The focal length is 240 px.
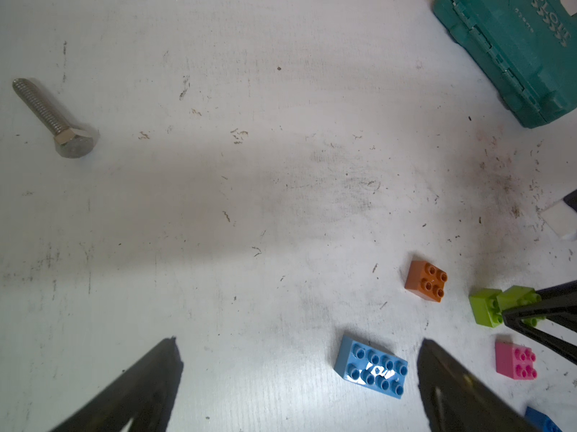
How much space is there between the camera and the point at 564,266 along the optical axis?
1.085 feet

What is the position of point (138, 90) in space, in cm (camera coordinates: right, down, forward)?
(-13.8, -10.9, 22.7)

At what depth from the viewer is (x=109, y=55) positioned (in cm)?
22.6

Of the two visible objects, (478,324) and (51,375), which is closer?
(51,375)

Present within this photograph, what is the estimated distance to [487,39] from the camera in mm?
322

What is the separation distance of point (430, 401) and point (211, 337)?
0.17 m

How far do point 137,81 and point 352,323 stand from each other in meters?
0.30

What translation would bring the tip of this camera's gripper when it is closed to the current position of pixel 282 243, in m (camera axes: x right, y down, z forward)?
(-0.010, -0.025, 0.141)

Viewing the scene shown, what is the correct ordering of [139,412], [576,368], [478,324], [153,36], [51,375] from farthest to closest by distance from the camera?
[576,368]
[478,324]
[153,36]
[51,375]
[139,412]

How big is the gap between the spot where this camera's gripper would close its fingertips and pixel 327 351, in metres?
0.16

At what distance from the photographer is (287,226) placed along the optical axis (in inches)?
9.47

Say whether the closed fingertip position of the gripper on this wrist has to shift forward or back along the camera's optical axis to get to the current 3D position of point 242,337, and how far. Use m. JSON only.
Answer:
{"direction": "forward", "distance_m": 0.119}

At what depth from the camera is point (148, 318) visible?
7.87 inches

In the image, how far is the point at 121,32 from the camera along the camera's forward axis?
0.761 feet

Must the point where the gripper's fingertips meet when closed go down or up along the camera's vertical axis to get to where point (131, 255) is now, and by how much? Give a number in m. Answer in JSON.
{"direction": "up", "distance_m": 0.020}

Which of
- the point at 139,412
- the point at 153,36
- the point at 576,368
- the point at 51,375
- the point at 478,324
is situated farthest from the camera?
the point at 576,368

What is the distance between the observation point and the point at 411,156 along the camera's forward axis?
294 millimetres

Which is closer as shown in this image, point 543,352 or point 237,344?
point 237,344

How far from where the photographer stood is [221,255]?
221 millimetres

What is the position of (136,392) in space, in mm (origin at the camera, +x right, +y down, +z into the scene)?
(-44, 49, 73)

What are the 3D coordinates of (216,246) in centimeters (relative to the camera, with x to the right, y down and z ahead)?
(-6.5, 2.6, 22.1)

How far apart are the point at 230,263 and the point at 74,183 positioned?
139 mm

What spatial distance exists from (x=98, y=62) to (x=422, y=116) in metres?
0.36

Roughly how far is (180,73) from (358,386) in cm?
33.5

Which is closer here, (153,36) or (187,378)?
(187,378)

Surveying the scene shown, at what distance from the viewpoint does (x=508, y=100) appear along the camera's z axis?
34.6 cm

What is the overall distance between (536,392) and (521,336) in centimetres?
6.4
